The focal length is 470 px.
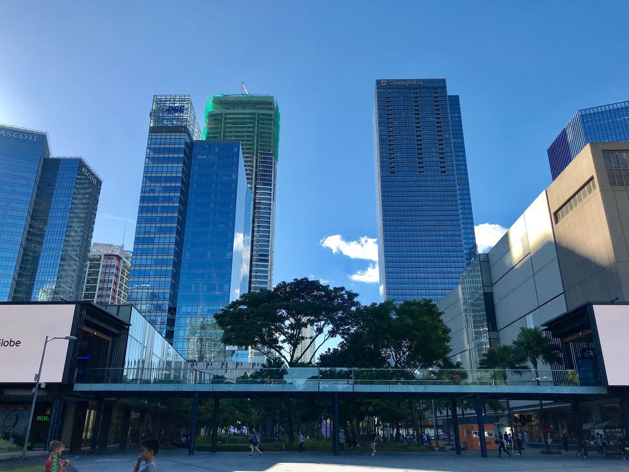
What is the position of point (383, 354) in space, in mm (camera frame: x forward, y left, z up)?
(46938, -6886, -11871)

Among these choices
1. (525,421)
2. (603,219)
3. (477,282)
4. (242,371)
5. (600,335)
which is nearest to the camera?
(600,335)

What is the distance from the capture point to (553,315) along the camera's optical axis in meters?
52.0

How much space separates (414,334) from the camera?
44.6 m

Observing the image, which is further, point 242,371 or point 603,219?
point 603,219

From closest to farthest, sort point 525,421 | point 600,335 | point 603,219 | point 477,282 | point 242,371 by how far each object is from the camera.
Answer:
point 600,335
point 242,371
point 603,219
point 525,421
point 477,282

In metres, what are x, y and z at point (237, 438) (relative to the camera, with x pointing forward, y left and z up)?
(65.06, 10.71, -28.22)

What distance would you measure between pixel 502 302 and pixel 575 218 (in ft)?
79.4

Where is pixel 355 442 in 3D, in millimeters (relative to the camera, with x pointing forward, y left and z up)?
(38562, -3386, -17052)

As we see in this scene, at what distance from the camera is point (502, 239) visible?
6956 cm

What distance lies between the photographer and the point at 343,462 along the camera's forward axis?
83.4 feet

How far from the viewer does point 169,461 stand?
2631 centimetres

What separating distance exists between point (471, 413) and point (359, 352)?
4376cm

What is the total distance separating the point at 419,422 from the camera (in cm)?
5556

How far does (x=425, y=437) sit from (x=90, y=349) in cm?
3823

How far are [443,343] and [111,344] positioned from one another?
1237 inches

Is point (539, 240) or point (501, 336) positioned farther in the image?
point (501, 336)

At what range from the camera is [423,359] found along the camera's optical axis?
154 feet

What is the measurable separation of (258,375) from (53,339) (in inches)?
537

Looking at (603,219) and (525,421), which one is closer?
(603,219)

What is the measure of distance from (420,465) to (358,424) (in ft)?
81.9

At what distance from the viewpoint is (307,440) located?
4497 centimetres

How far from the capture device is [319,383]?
32438 mm
